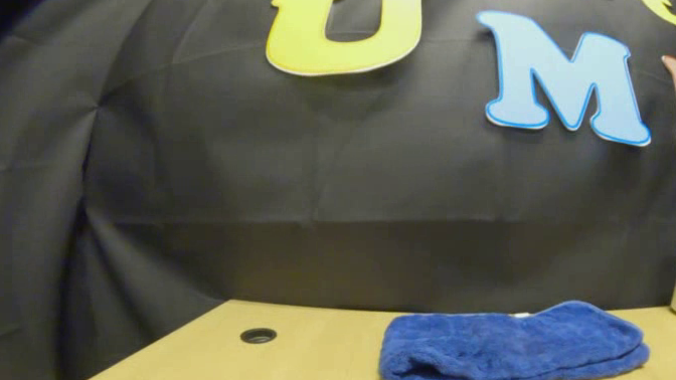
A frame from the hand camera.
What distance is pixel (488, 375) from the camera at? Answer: 26.3 cm
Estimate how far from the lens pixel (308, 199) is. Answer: 57.3 cm
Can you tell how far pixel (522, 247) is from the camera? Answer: 50.1 cm
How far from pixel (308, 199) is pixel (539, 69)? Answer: 53.6 cm
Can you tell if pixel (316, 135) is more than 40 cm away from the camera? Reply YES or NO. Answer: YES
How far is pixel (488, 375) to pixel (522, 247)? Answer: 31.6 cm
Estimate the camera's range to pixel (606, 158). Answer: 47.2 cm
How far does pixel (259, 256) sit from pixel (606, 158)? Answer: 71.8 cm
